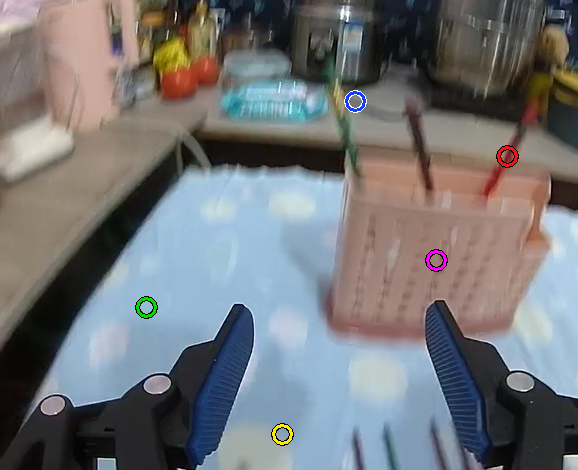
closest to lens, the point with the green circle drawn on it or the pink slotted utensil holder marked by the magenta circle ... the pink slotted utensil holder marked by the magenta circle
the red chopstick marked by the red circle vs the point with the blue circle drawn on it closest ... the red chopstick marked by the red circle
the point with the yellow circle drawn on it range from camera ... 25.0cm
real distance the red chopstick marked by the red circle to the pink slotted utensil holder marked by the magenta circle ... 11.2cm
